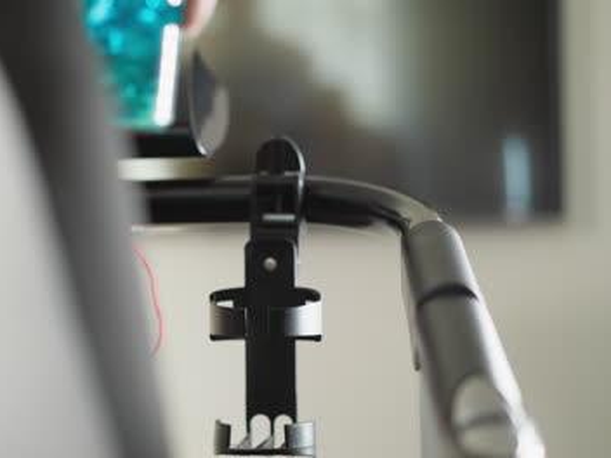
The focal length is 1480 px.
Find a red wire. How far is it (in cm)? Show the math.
Pixel: (153, 300)
Edge pixels: (136, 245), (162, 344)
Span in the image = √((162 − 136)² + (344 − 245)²) = 102 px
True span ≈ 7.0 cm
Depth = focal length × true span / span in the image = 1480 × 7.0 / 102 = 101.6 cm
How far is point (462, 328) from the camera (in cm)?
73.9
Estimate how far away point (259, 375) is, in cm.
104.5
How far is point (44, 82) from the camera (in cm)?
56.1
